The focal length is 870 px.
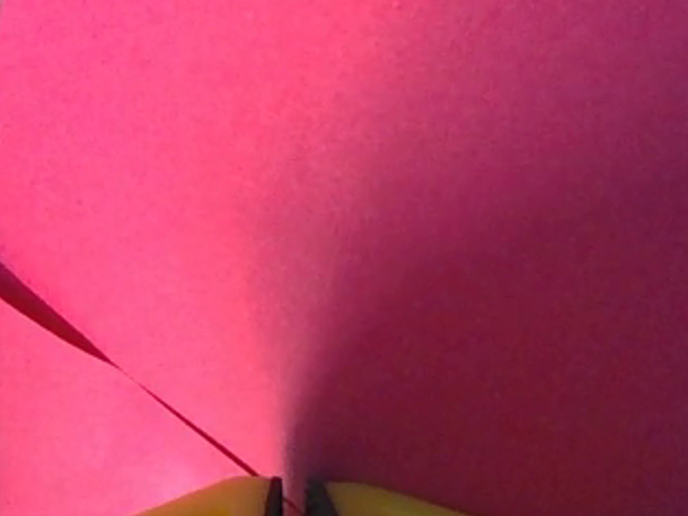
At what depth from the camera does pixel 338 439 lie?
0.089 meters

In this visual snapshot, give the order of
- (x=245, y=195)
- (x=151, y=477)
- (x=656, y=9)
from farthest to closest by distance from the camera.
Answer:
(x=151, y=477) → (x=245, y=195) → (x=656, y=9)

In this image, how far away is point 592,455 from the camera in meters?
0.073

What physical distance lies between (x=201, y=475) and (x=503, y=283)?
0.049m

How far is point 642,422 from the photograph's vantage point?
7.0cm

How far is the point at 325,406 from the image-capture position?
0.289 feet

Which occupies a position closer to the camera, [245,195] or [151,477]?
[245,195]

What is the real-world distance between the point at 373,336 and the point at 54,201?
0.147ft

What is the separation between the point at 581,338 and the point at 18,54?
7.0 cm

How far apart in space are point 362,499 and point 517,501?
0.014m

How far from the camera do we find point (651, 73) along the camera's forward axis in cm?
6.0

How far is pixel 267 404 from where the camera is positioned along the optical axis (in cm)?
9.3

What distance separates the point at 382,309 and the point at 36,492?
7.5 centimetres

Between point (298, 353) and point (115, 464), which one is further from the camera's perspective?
point (115, 464)

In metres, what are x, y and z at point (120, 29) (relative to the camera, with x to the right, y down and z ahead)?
(-0.023, -0.024, 0.087)

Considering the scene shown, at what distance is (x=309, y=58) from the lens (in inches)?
2.95

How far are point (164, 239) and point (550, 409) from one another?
0.044m

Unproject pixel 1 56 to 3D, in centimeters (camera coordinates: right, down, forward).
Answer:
(-4.1, -2.4, 9.9)

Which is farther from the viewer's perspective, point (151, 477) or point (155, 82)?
point (151, 477)

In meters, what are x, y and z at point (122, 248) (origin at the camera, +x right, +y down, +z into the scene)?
(-0.025, -0.001, 0.097)

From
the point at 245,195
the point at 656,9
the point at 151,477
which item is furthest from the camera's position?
the point at 151,477

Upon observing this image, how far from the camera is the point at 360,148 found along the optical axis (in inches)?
2.96

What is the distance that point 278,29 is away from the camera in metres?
0.076
